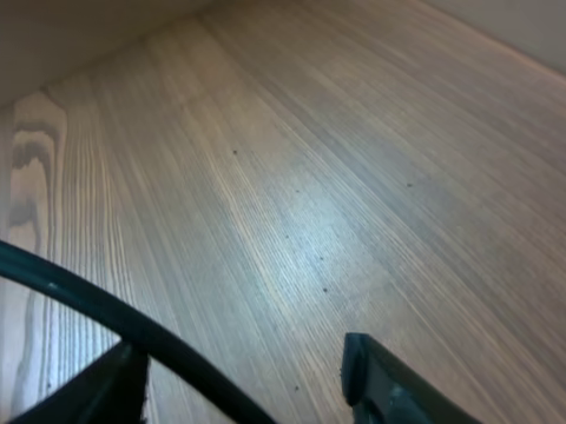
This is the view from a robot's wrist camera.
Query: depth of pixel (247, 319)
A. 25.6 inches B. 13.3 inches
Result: B
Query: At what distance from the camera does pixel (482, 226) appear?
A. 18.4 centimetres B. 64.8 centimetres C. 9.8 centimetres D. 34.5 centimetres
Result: D
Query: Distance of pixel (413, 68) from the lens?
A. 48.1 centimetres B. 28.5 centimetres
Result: A
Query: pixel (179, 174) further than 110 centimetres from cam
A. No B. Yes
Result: A
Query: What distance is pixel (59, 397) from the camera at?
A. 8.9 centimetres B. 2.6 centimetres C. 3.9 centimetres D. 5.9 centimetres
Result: D
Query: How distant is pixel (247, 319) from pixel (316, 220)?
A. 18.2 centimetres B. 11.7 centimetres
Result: B
